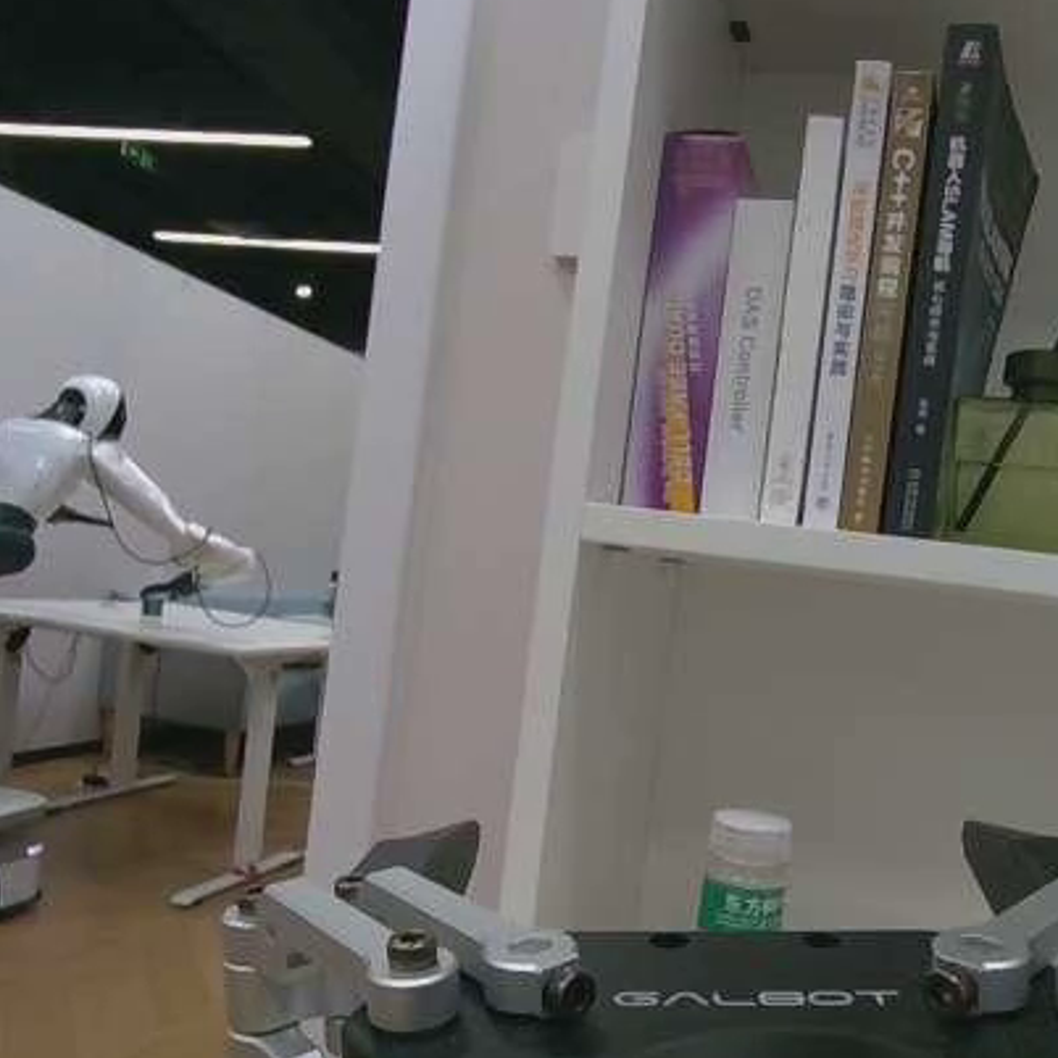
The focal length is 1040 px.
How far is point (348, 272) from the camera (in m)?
6.295
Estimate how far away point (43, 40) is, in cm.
613.7
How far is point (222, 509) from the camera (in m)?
4.874
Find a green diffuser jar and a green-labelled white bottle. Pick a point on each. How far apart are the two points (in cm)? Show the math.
Green diffuser jar: pixel (1032, 453), depth ~ 55.2 cm
Green-labelled white bottle: pixel (746, 872), depth ~ 49.3 cm
Difference in the image plane ~ 26.1 cm
Depth difference = 55.2 - 49.3 = 5.9 cm
Distance = sqrt(difference in the image plane**2 + depth difference**2) = sqrt(26.1**2 + 5.9**2) = 26.8 cm
